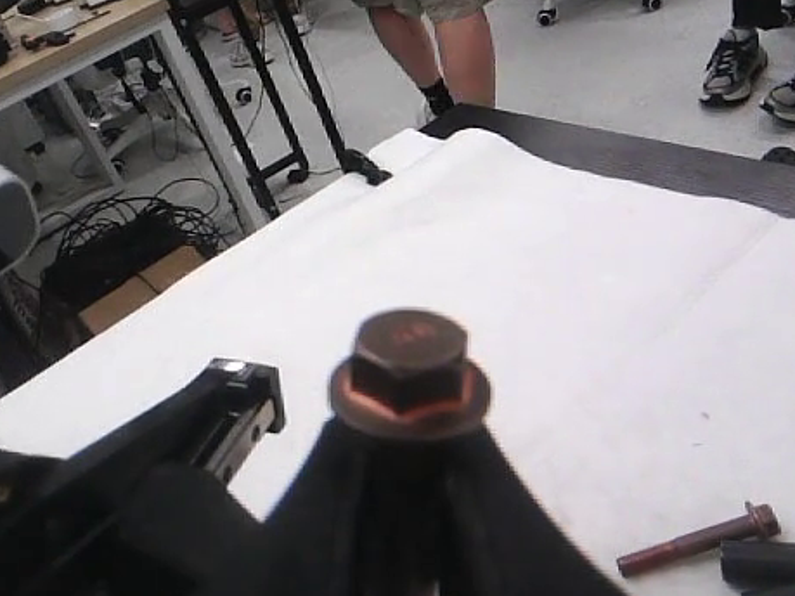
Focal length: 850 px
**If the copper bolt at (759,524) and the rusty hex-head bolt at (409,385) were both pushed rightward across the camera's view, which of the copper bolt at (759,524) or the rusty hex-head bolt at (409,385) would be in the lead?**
The copper bolt.

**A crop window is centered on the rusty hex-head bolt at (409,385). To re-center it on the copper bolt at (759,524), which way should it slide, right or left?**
Right.

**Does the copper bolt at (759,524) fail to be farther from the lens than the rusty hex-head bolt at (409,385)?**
No.

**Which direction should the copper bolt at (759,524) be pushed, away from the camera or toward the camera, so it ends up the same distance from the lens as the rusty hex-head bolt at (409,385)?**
Toward the camera.

